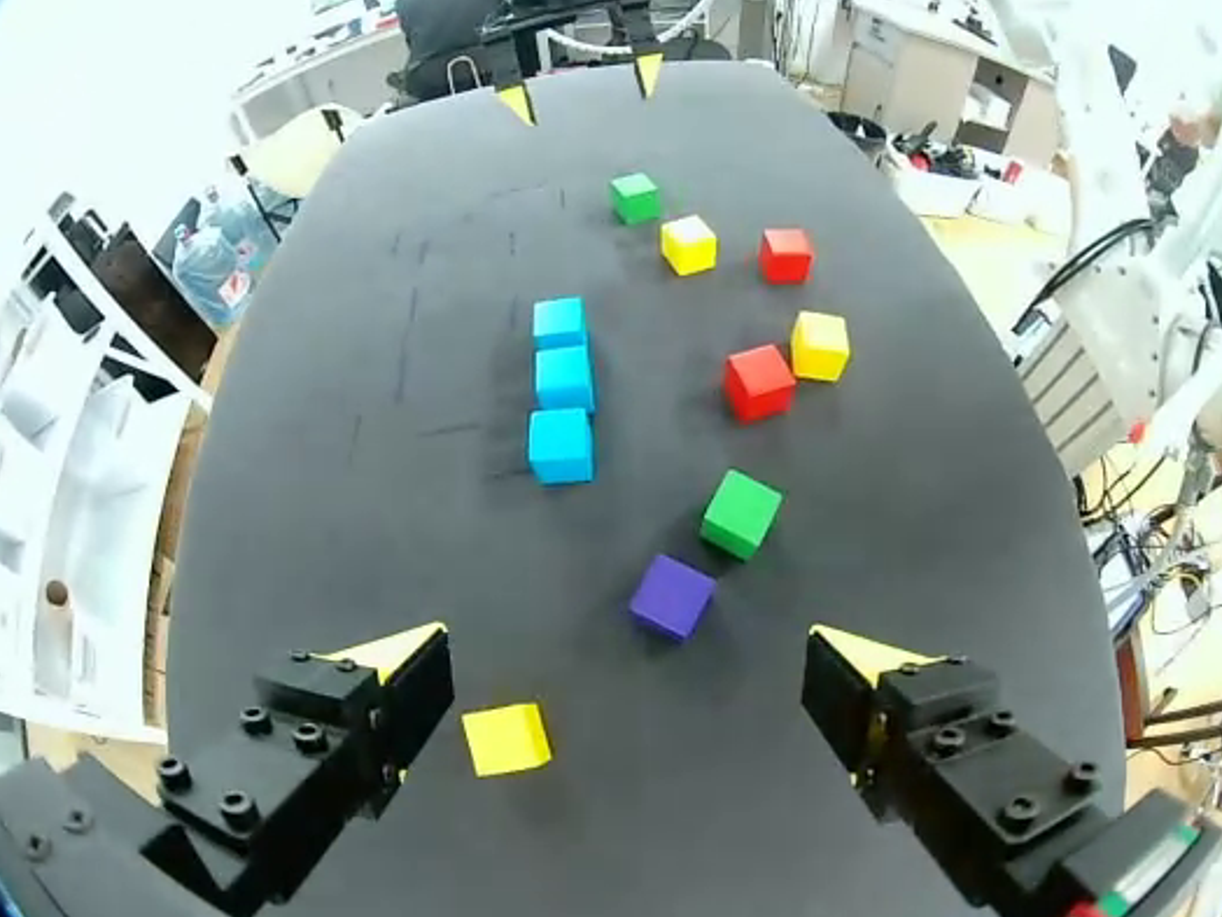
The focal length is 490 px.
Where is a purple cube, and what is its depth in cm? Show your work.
Pixel: (675, 593)
Endpoints: (656, 628), (687, 566)
Size in pixels = sqrt((687 - 656)^2 + (628 - 566)^2) = 69 px
Physical size: about 3.2 cm
Distance from the camera = focal length * physical size / size in pixels = 490 * 3.2 / 69 = 22.7 cm
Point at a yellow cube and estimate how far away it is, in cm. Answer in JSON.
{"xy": [819, 337], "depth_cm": 27.6}
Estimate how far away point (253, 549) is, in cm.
26.4
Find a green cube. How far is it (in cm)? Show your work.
Pixel: (740, 512)
Endpoints: (713, 502), (769, 530)
Size in pixels = sqrt((769 - 713)^2 + (530 - 502)^2) = 63 px
Physical size: about 3.1 cm
Distance from the camera = focal length * physical size / size in pixels = 490 * 3.1 / 63 = 24.1 cm
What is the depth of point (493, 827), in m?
0.189
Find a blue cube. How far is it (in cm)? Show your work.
Pixel: (560, 442)
Endpoints: (527, 449), (590, 445)
Size in pixels = sqrt((590 - 527)^2 + (449 - 445)^2) = 63 px
Physical size: about 3.3 cm
Distance from the camera = focal length * physical size / size in pixels = 490 * 3.3 / 63 = 25.7 cm
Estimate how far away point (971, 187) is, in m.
1.390
